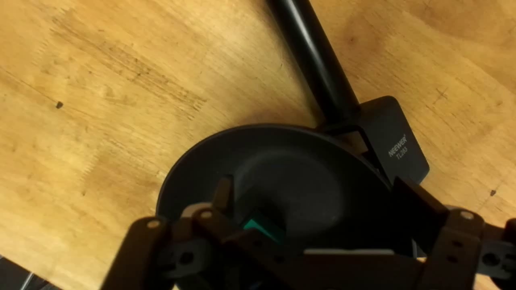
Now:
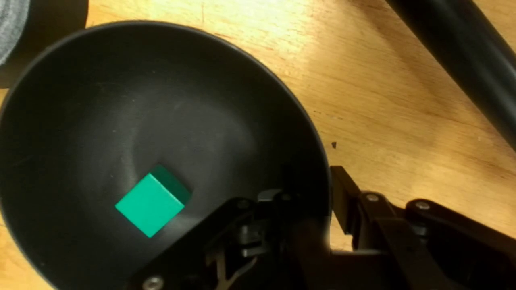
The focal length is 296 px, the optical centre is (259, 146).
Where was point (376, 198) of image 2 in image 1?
on the gripper
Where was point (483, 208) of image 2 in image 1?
[241, 36]
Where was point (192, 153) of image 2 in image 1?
out of view
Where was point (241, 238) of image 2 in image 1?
on the gripper
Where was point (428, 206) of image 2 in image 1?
on the gripper
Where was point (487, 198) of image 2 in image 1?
[245, 27]
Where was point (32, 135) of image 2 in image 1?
out of view
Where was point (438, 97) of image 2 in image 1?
out of view
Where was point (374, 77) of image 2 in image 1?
out of view
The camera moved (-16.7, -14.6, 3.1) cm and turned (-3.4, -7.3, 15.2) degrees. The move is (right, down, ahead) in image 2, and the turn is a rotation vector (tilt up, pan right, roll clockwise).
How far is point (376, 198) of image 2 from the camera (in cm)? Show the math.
Match in image 1: it moves with the camera, so can't triangulate
Estimated depth: about 12.8 cm
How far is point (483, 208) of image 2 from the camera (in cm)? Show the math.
Match in image 1: (241, 36)
Lens distortion: small
Corrected for the turn = (241, 36) rotated by (3.4, 7.3, -15.2) degrees = (247, 20)
Parallax in x = 247 - 483 = -236 px
Pixels from centre = 247 - 259 = -12 px
Depth = (focal length * move right - pixels from centre * move ahead) / parallax = (296 * (-16.7) - (-12) * 3.1) / (-236) = (-4943.2 - (-37.2)) / (-236) = -4906 / (-236) = 20.8 cm
